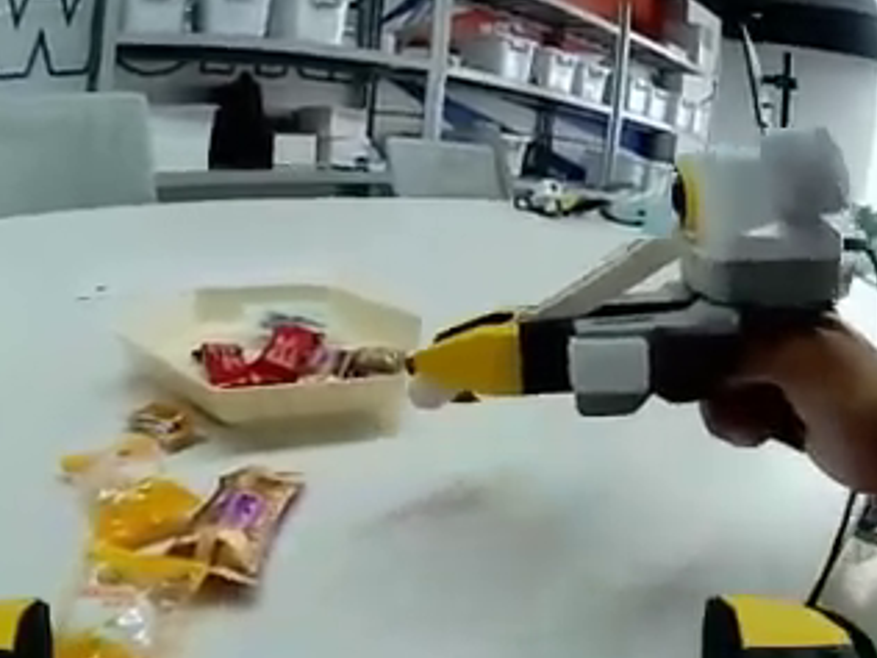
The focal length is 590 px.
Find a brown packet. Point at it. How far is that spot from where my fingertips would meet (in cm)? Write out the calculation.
Where the fingertips would meet: pixel (361, 576), depth: about 12.4 cm
Brown packet: pixel (234, 528), depth: about 23.3 cm
Forward = object depth - fingertip depth = 23.3 - 12.4 = 10.9 cm
Right of the fingertips: about -5.5 cm
Down from the fingertips: about 2.4 cm
Total distance = sqrt(forward^2 + right^2 + down^2) = sqrt(10.9^2 + (-5.5)^2 + 2.4^2) = 12.4 cm
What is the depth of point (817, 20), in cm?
351.4
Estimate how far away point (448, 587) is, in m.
0.231
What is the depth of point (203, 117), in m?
2.362
